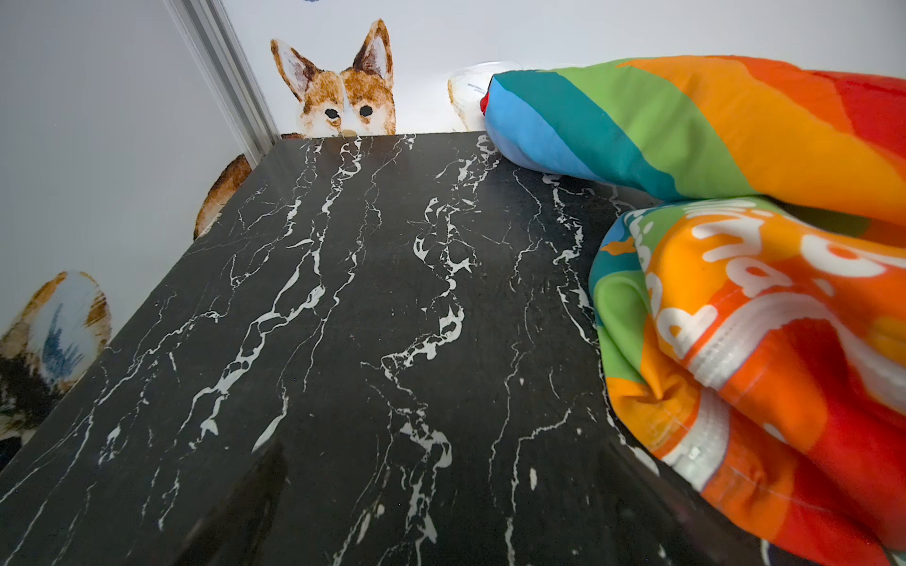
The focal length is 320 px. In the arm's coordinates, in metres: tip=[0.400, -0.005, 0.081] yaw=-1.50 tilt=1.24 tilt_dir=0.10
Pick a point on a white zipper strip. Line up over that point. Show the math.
White zipper strip: at (700, 443)
Where the gripper would land: (455, 507)
Offset right in the picture: about 0.115 m
Offset up in the picture: about 0.020 m
Picture right, in the arm's axes = (cos(yaw), sin(yaw)) = (cos(-1.50), sin(-1.50)) = (0.071, -0.997)
Picture up, in the arm's axes = (-sin(yaw), cos(yaw)) = (0.997, 0.071)
Move = offset right * picture right + offset up * picture up = 0.115 * (0.071, -0.997) + 0.020 * (0.997, 0.071) = (0.028, -0.113) m
Target = tip + move = (0.400, -0.005) + (0.028, -0.113) = (0.428, -0.118) m
Length of the move = sqrt(0.028^2 + (-0.113)^2) = 0.116 m
Lined up to begin with (within 0.02 m)? 0.116 >= 0.02, so no
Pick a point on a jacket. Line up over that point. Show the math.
Jacket: at (760, 318)
Where the gripper would land: (455, 507)
Offset right in the picture: about 0.132 m
Offset up in the picture: about 0.051 m
Picture right, in the arm's axes = (cos(yaw), sin(yaw)) = (cos(-1.50), sin(-1.50)) = (0.071, -0.997)
Picture up, in the arm's axes = (-sin(yaw), cos(yaw)) = (0.997, 0.071)
Move = offset right * picture right + offset up * picture up = 0.132 * (0.071, -0.997) + 0.051 * (0.997, 0.071) = (0.060, -0.128) m
Target = tip + move = (0.400, -0.005) + (0.060, -0.128) = (0.460, -0.133) m
Length of the move = sqrt(0.060^2 + (-0.128)^2) = 0.141 m
Lined up to begin with (within 0.02 m)? 0.141 >= 0.02, so no
